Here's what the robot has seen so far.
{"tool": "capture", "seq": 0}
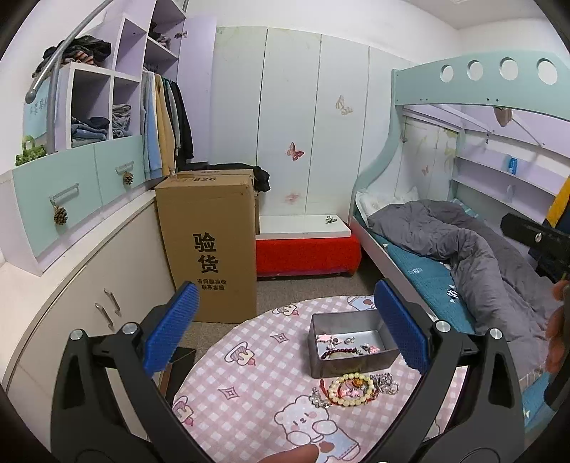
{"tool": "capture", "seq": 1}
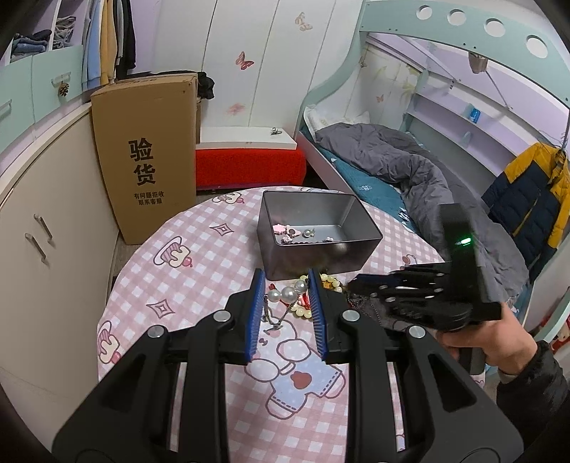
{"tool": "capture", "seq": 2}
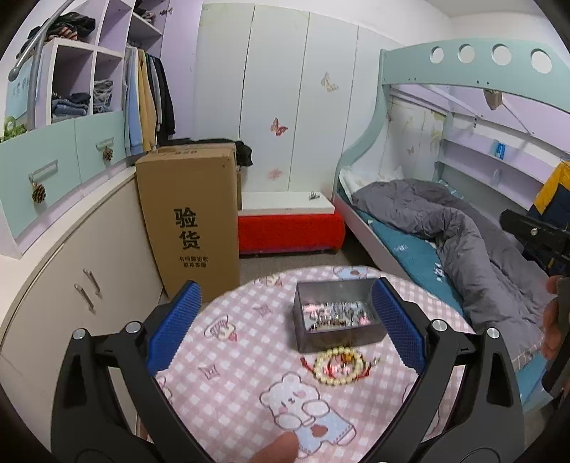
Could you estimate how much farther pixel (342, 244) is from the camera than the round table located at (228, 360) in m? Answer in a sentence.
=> Pixel (342, 244) sits deeper in the scene than the round table located at (228, 360), by 1.53 meters.
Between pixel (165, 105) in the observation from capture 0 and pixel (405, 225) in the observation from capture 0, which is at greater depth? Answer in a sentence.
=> Of the two, pixel (165, 105) in the observation from capture 0 and pixel (405, 225) in the observation from capture 0, the farther is pixel (405, 225) in the observation from capture 0.
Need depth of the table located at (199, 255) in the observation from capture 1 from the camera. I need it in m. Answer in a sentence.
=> The camera sees the table located at (199, 255) in the observation from capture 1 at a depth of 0.26 meters.
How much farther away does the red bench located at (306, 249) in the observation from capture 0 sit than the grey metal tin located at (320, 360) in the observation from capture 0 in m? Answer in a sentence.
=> The additional distance from the camera to the red bench located at (306, 249) in the observation from capture 0, beyond the grey metal tin located at (320, 360) in the observation from capture 0, is 1.18 meters.
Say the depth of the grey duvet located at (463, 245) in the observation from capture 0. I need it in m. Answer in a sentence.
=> The grey duvet located at (463, 245) in the observation from capture 0 is at a depth of 0.90 meters.
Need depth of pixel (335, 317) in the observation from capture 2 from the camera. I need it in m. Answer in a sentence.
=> Relative to the camera, pixel (335, 317) in the observation from capture 2 sits at a depth of 0.34 meters.
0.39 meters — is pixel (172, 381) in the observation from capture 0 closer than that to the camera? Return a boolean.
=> false
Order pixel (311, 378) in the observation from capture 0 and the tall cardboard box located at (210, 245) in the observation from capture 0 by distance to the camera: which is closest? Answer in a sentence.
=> Looking at pixel (311, 378) in the observation from capture 0 and the tall cardboard box located at (210, 245) in the observation from capture 0, the camera sits closer to pixel (311, 378) in the observation from capture 0.
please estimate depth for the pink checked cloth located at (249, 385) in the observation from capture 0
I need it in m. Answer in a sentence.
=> The pink checked cloth located at (249, 385) in the observation from capture 0 has a depth from the camera of 0.27 meters.
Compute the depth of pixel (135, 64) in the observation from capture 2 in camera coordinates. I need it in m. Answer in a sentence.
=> The image puts pixel (135, 64) in the observation from capture 2 at a depth of 0.65 meters.
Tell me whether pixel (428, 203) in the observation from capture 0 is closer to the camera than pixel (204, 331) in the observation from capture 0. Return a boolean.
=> false
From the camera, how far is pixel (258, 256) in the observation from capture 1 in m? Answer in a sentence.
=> The distance between the lens and pixel (258, 256) in the observation from capture 1 is 0.28 meters.
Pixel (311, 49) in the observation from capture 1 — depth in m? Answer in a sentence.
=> In camera coordinates, pixel (311, 49) in the observation from capture 1 has a depth of 1.21 meters.
